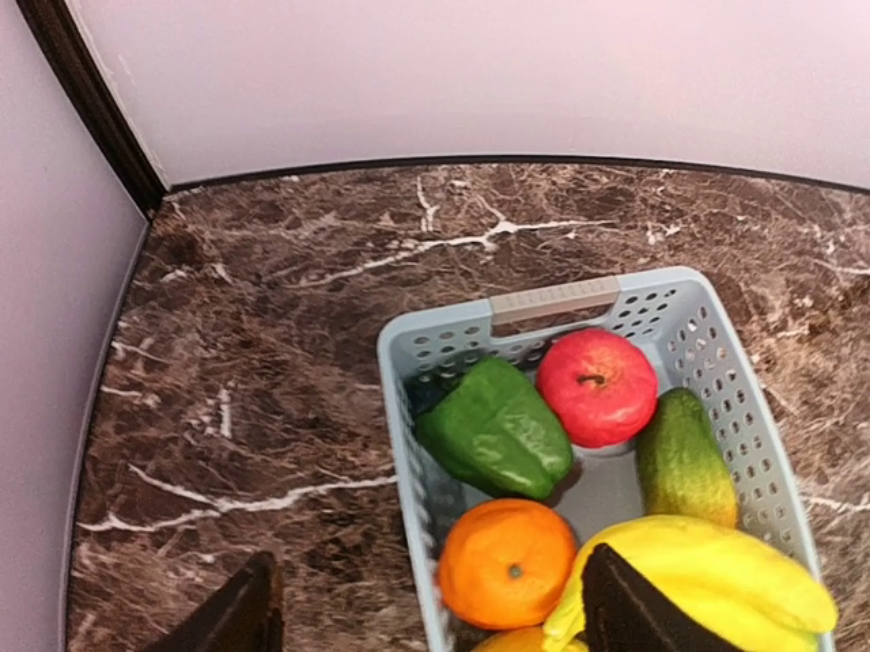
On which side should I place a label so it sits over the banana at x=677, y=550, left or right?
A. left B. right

B

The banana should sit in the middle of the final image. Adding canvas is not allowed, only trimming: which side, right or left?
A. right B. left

B

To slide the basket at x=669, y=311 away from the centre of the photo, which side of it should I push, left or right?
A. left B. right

A

